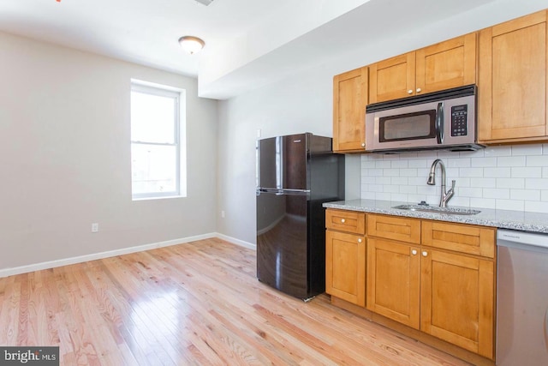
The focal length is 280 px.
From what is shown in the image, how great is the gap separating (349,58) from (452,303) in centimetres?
241

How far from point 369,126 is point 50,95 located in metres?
3.77

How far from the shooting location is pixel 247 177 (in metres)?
4.37

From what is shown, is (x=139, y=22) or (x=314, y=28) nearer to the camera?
(x=314, y=28)

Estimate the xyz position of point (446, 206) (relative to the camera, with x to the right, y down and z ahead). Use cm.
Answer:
(139, 19, 221)

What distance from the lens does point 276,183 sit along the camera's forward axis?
282cm

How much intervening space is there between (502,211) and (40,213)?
4685 millimetres

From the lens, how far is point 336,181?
283 cm

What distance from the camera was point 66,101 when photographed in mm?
3514

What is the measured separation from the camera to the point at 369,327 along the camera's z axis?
215 cm

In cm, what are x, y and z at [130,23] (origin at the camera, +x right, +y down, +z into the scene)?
(-154, -171, 295)

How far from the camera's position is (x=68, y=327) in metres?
2.12

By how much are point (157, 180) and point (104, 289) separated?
2050 millimetres

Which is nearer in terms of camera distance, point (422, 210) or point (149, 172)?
point (422, 210)

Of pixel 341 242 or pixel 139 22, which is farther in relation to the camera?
pixel 139 22

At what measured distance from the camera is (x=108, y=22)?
9.62ft

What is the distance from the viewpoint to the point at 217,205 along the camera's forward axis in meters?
5.07

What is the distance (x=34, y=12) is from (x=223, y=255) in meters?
3.43

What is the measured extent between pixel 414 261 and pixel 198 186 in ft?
12.2

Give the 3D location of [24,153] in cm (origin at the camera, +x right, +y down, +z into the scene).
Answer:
(-295, -34, 325)

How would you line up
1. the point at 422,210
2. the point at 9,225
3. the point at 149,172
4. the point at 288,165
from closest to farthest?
the point at 422,210 < the point at 288,165 < the point at 9,225 < the point at 149,172

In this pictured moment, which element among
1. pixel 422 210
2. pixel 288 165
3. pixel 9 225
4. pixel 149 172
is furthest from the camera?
pixel 149 172

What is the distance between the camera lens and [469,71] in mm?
1861
